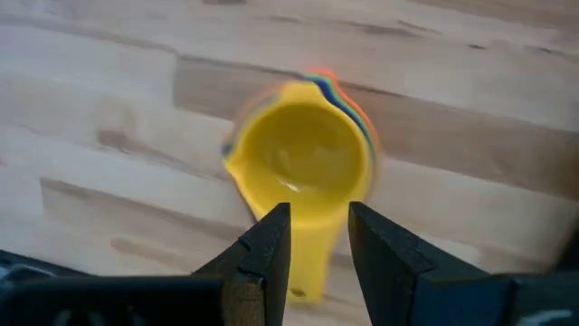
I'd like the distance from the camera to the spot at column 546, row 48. About 17.8 cm
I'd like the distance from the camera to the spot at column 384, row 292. About 7.5 cm
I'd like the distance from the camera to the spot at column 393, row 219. About 22.5 cm
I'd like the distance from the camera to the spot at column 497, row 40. About 18.0 cm
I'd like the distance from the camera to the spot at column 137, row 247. About 26.9 cm
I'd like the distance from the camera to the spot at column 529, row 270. About 22.2 cm
